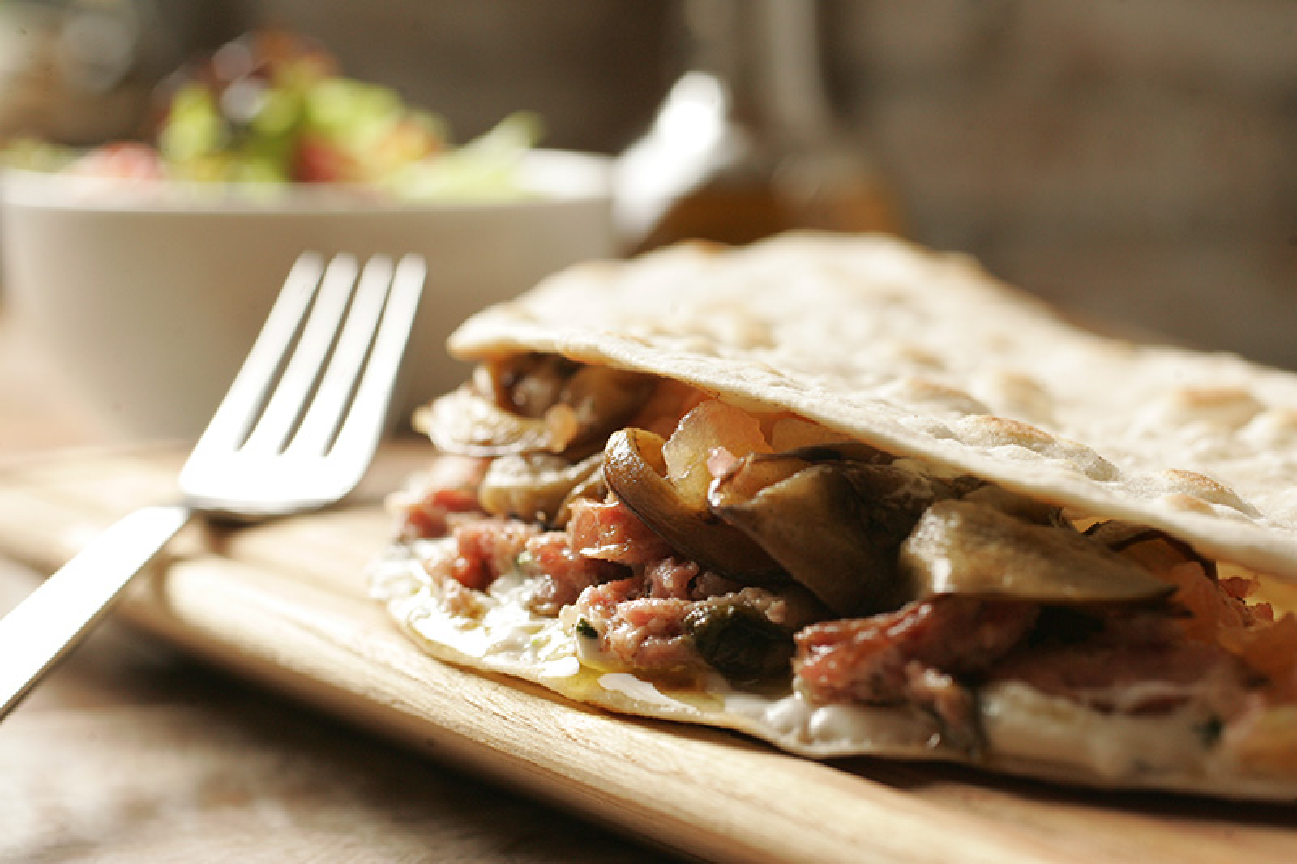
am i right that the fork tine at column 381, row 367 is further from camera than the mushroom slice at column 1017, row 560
Yes.
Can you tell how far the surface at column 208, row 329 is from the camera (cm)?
Roughly 42.0 centimeters.
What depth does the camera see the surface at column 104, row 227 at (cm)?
Roughly 41.1 centimeters.
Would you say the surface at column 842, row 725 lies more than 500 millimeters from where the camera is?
No.
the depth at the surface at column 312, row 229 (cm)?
Roughly 41.5 centimeters.
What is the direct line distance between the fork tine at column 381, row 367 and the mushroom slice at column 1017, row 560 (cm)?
Roughly 15.4 centimeters.
